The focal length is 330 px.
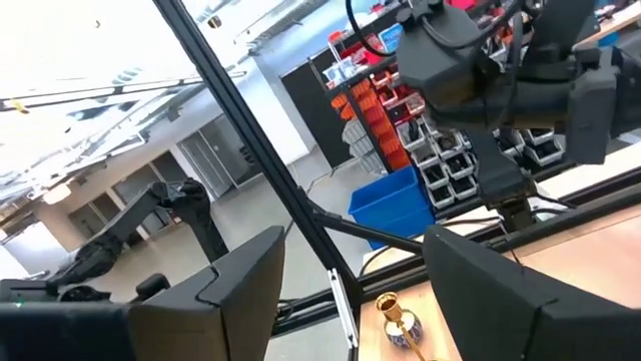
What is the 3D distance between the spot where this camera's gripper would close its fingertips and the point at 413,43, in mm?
205

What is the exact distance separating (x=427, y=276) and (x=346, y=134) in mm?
2287

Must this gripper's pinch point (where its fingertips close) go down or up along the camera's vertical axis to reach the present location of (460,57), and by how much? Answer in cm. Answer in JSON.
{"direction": "up", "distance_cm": 10.9}

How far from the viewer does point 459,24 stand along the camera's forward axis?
23.9cm

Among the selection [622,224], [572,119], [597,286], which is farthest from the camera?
[622,224]

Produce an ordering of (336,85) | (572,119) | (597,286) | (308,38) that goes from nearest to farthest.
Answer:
(572,119)
(597,286)
(336,85)
(308,38)

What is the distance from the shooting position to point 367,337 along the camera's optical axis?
0.616 m

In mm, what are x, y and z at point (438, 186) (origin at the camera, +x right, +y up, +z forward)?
(834, -23, 2317)

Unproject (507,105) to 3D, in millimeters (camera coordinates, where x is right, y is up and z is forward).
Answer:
(155, 64, 268)

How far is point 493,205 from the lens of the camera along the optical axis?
58.3 centimetres

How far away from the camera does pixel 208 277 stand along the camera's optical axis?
0.224 feet

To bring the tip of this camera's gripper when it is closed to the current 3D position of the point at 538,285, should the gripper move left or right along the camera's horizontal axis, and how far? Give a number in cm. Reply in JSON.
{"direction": "right", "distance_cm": 3.3}

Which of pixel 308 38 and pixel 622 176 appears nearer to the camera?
pixel 622 176

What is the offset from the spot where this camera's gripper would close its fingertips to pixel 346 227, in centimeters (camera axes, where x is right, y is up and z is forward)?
(3.7, -7.0, 53.5)

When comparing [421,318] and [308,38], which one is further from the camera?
[308,38]

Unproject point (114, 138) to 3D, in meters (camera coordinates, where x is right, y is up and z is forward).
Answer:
(-3.202, 0.678, 4.946)

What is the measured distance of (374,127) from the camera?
2763 millimetres

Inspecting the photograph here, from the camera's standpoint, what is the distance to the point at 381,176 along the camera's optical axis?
9.503 feet

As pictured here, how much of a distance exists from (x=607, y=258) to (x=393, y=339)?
354 millimetres

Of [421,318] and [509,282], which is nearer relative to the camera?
[509,282]

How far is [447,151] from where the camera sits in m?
2.216

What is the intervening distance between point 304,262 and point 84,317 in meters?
3.114

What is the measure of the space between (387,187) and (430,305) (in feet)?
6.670

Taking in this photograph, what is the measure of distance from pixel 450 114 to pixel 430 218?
2134mm

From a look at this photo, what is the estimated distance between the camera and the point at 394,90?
2.368 metres

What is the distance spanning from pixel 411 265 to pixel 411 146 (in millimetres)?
1688

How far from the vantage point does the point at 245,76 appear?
5.105 m
